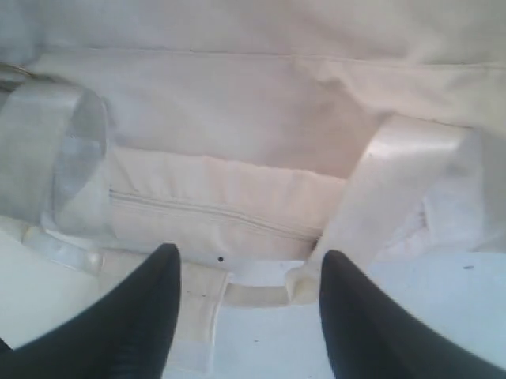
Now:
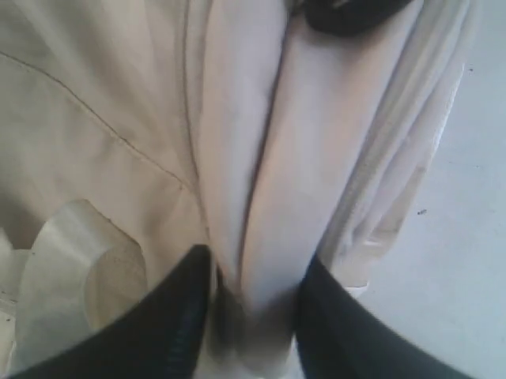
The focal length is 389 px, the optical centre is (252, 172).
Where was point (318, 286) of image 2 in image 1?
on the gripper
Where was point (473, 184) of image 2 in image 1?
out of view
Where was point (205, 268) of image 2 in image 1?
on the gripper
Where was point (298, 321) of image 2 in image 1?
on the gripper
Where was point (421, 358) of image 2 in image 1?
on the gripper
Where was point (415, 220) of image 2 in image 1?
[460, 273]
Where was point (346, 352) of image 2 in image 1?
on the gripper
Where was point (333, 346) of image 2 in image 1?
on the gripper
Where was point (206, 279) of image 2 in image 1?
on the gripper
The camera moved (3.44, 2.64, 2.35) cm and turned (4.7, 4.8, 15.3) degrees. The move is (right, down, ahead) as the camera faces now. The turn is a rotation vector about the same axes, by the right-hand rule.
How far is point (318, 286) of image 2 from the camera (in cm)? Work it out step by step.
Same point in image 1: it moves with the camera, so can't triangulate
Estimated depth ≈ 9.3 cm
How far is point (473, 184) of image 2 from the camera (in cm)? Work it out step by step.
Same point in image 1: out of view, so can't triangulate
Estimated depth ≈ 29.7 cm
